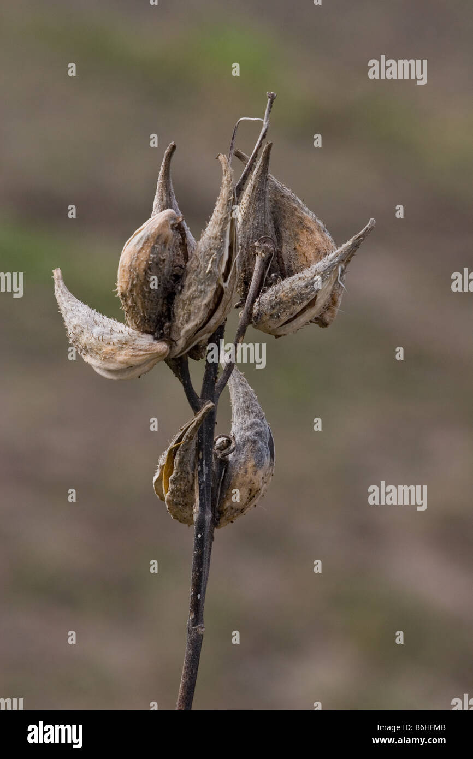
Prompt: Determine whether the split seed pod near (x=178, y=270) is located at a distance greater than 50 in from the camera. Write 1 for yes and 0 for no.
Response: 0

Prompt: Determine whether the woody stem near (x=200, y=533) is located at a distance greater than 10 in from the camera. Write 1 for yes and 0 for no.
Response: 1

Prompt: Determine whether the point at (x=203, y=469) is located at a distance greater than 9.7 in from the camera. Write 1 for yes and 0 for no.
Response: 1

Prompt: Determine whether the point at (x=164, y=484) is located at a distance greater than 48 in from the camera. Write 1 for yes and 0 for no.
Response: 0

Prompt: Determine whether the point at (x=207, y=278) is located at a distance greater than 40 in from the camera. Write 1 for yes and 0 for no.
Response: 0

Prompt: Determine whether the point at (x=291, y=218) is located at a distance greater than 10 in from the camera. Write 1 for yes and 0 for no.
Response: 1

